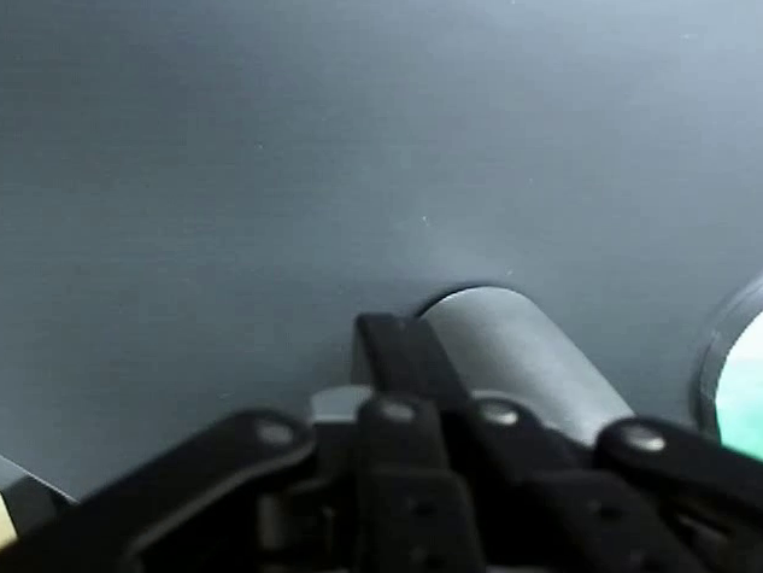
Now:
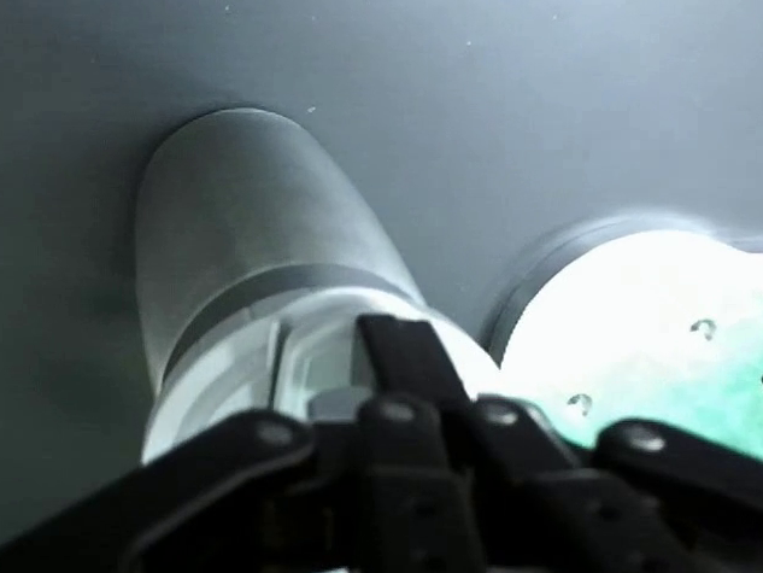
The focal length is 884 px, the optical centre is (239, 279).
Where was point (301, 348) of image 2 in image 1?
hidden
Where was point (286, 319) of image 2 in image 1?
hidden
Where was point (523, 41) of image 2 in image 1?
[664, 169]
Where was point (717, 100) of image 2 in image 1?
out of view
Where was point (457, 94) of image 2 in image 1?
[622, 223]
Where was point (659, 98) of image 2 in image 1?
out of view
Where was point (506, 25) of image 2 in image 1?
[647, 163]
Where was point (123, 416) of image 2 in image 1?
hidden
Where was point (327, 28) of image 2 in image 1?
[508, 210]
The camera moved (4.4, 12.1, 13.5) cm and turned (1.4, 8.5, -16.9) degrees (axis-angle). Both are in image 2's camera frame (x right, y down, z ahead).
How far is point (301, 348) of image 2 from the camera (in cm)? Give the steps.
In image 1: hidden, so can't triangulate
Depth ≈ 17.5 cm
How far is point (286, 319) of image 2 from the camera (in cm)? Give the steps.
In image 1: hidden, so can't triangulate
Depth ≈ 18.3 cm
